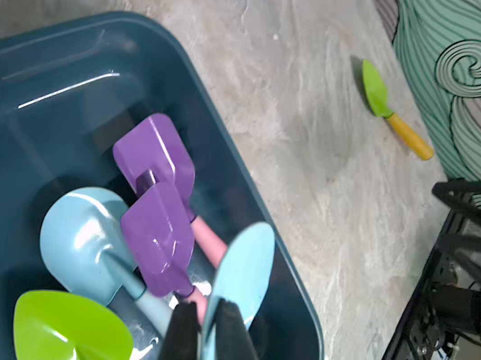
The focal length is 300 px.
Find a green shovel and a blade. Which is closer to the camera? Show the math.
Green shovel: pixel (72, 339), depth ≈ 22.5 cm
Blade: pixel (375, 88), depth ≈ 52.3 cm
Depths: 22.5 < 52.3
Closer: green shovel
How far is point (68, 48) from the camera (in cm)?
22.4
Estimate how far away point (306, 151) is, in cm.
40.5
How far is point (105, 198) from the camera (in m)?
0.249
